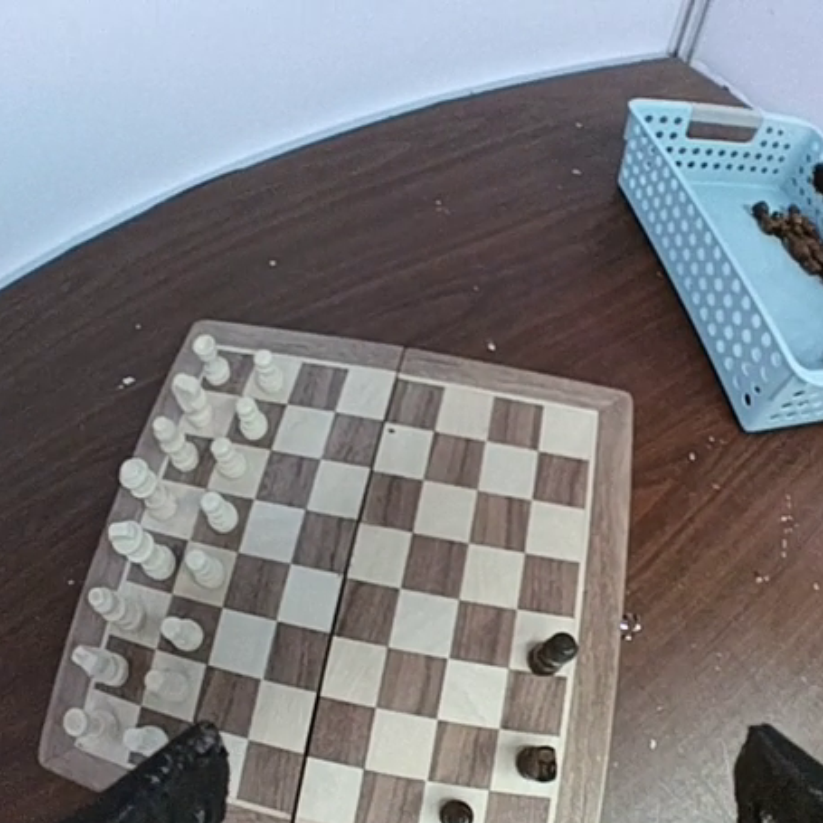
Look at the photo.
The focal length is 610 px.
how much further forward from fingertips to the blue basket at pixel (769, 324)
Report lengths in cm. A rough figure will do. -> About 27 cm
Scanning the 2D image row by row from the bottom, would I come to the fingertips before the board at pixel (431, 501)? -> Yep
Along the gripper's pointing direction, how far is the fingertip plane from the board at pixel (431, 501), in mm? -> About 219 mm
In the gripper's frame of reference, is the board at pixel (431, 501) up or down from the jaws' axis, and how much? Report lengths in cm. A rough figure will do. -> Down: 7 cm
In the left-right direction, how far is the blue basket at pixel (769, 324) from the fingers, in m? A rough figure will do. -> Right: 0.17 m
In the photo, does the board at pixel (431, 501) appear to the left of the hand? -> Yep
